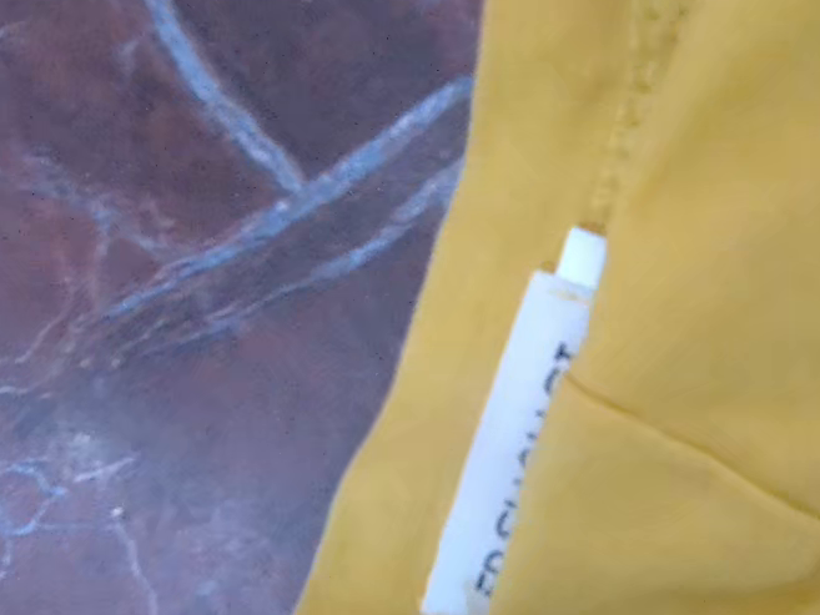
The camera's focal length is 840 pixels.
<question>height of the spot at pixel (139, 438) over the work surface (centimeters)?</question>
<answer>about 0.0 cm</answer>
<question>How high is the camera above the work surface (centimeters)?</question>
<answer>about 9.0 cm</answer>
